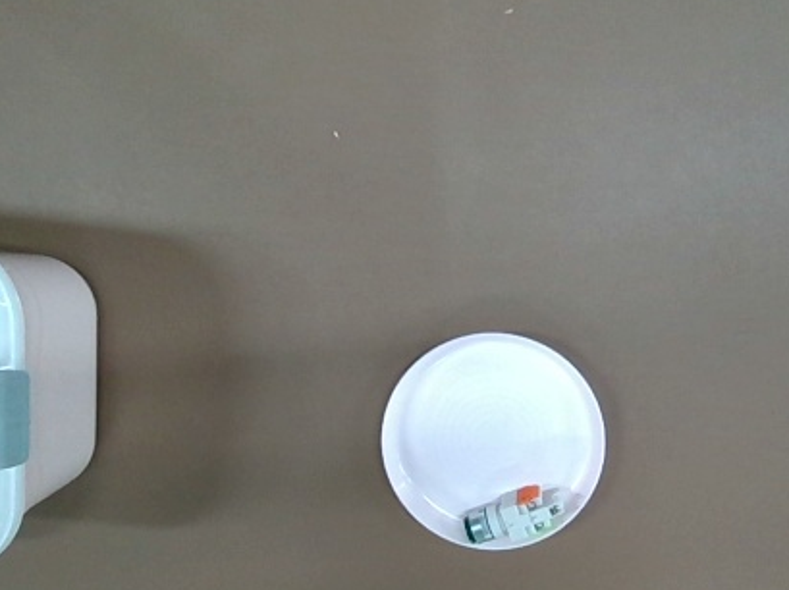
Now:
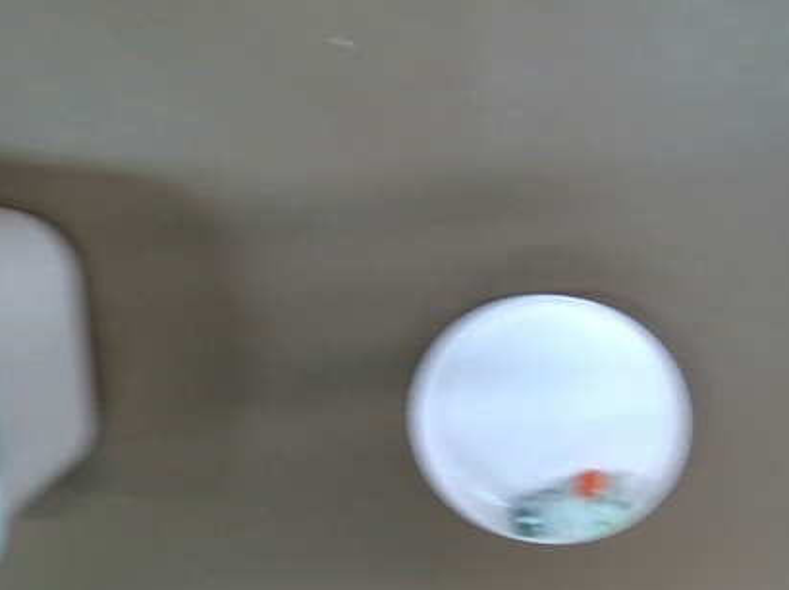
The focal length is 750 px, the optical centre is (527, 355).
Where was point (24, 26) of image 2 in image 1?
[76, 113]
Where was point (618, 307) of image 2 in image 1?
[550, 345]
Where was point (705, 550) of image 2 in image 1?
[625, 558]
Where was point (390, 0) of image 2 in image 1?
[374, 104]
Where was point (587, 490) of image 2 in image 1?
[522, 501]
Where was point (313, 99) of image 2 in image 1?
[309, 176]
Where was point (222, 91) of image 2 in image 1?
[235, 168]
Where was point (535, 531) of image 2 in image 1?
[480, 538]
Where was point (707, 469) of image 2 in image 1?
[625, 485]
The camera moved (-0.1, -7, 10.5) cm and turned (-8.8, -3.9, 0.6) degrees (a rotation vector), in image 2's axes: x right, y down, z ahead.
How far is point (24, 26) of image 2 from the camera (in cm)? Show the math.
In image 1: (76, 113)
Lens distortion: small
With the camera's turn undone = (76, 113) rotated by (8.8, 3.9, -0.6) degrees = (114, -5)
Disparity in x = 114 - 24 = 90 px
Pixels from centre = 114 - 527 = -413 px
Depth = (focal length * move right - pixels from centre * move ahead) / disparity = (750 * (-0.1) - (-413) * 10.5) / 90 = (-75 - (-4336.5)) / 90 = 4261.5 / 90 = 47.4 cm
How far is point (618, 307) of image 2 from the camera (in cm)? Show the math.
In image 1: (550, 345)
Lens distortion: small
With the camera's turn undone = (550, 345) rotated by (8.8, 3.9, -0.6) degrees = (601, 228)
Disparity in y = 228 - 307 = -79 px
Pixels from centre = 228 - 355 = -127 px
Depth = (focal length * move down - pixels from centre * move ahead) / disparity = (750 * (-7) - (-127) * 10.5) / (-79) = (-5250 - (-1333.5)) / (-79) = -3916.5 / (-79) = 49.6 cm
